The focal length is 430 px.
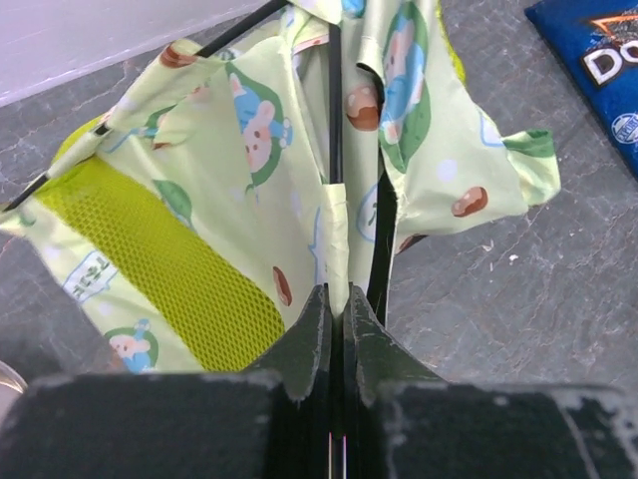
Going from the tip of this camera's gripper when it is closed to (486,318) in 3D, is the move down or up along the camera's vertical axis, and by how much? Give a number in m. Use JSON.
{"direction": "down", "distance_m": 0.050}

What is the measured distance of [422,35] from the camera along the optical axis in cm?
14.2

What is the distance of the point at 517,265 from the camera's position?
0.380m

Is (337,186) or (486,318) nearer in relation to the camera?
(337,186)

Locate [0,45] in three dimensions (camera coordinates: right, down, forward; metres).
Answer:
(-0.268, -0.164, 0.376)

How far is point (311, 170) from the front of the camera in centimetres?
13.5

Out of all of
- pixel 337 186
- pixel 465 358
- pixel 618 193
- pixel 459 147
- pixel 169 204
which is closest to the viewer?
pixel 337 186

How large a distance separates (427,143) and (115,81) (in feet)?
1.213

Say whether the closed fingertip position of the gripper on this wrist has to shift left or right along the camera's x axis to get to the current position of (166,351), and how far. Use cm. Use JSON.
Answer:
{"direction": "left", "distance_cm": 8.1}

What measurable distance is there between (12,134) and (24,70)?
0.059 meters

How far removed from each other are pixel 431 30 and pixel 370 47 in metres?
0.030

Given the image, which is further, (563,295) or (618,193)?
(618,193)

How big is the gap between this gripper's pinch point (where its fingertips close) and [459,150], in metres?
0.077

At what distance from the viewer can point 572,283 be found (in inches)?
14.81

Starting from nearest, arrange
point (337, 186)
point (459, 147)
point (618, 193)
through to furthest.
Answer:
point (337, 186)
point (459, 147)
point (618, 193)

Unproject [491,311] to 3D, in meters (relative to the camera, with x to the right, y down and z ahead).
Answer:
(0.152, 0.063, 0.368)

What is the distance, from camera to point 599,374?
0.354 metres

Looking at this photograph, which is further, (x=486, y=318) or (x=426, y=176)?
(x=486, y=318)

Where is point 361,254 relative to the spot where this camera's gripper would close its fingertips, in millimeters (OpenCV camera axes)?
(8, -13, 5)

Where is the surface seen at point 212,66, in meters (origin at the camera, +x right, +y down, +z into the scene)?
(-0.040, -0.066, 0.166)

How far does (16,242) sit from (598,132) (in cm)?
55.7

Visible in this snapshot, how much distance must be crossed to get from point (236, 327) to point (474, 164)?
128mm

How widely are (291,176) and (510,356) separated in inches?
11.82

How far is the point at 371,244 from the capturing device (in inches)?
6.07

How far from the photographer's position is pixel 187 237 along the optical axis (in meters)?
0.209

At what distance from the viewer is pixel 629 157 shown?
400mm

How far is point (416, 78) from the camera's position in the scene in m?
0.147
